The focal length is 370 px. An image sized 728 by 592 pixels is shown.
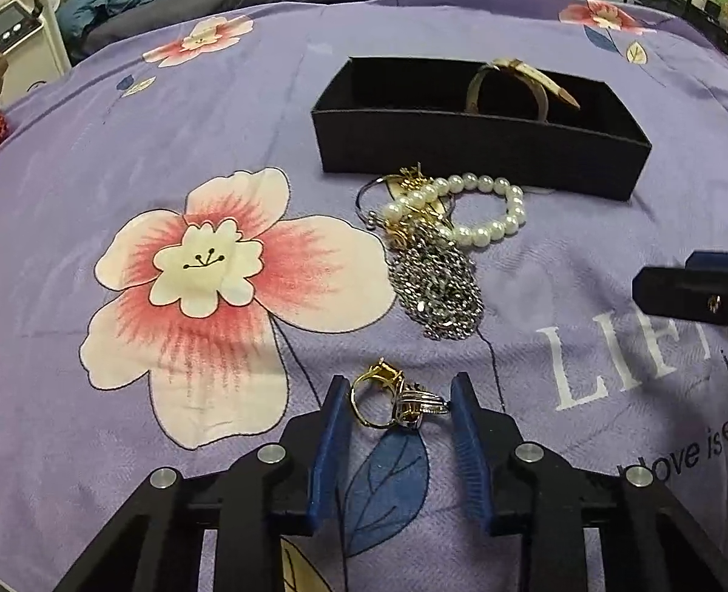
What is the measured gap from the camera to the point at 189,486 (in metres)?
0.075

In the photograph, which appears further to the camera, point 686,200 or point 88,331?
point 686,200

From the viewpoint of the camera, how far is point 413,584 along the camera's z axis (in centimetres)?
9.5

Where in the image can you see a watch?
(515, 85)

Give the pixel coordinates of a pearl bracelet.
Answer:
(500,224)

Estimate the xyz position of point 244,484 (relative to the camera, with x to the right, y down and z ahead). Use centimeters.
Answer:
(-2.7, 4.1, 7.1)

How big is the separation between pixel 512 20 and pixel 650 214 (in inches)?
15.50

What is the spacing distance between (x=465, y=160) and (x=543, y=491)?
0.583ft

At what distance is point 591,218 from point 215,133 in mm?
269

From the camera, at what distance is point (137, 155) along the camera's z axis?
247 mm

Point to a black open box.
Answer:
(482, 152)

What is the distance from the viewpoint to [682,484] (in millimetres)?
92

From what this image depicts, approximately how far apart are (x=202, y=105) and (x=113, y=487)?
30.7 centimetres

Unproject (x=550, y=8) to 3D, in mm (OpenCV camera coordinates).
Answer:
(265, -432, 379)

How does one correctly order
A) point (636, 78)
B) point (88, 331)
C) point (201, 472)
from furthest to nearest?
point (636, 78), point (88, 331), point (201, 472)

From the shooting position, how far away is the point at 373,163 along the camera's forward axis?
8.24 inches

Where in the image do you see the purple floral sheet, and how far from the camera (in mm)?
(616,182), 175 mm

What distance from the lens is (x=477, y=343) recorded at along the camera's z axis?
14.4cm

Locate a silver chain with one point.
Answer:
[440,285]

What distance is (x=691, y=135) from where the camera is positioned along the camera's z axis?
8.63 inches

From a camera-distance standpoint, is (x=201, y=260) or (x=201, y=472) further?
(x=201, y=260)

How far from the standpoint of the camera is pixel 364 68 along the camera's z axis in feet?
0.791
